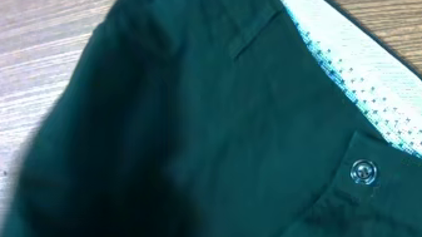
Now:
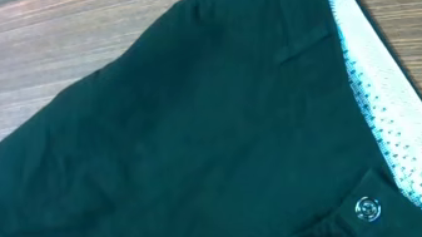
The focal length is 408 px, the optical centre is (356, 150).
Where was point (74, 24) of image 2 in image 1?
out of view
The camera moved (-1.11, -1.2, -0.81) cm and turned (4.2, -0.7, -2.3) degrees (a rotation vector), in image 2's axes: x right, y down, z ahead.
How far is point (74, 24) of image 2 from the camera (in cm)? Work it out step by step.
Match in image 1: out of view, so can't triangulate
Depth by eye: about 37.8 cm
